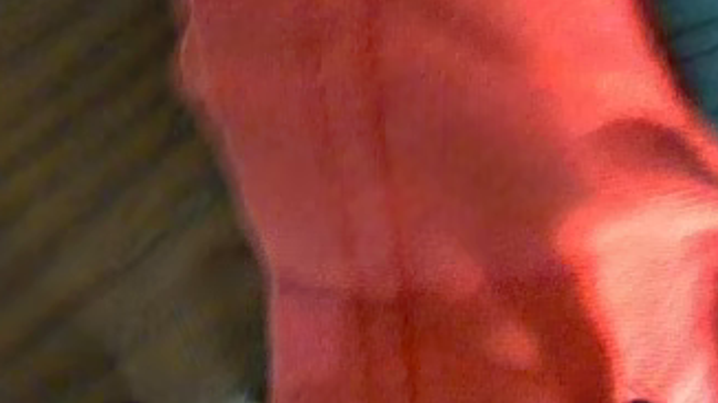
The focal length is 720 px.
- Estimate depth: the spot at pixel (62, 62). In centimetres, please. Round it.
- roughly 9 centimetres
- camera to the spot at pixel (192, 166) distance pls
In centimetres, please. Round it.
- roughly 10 centimetres
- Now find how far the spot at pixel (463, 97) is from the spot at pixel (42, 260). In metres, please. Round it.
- roughly 0.06 metres
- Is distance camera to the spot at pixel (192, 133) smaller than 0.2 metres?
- yes
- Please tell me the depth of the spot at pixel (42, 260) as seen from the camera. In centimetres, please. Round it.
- roughly 9 centimetres
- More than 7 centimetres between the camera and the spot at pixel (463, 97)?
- yes
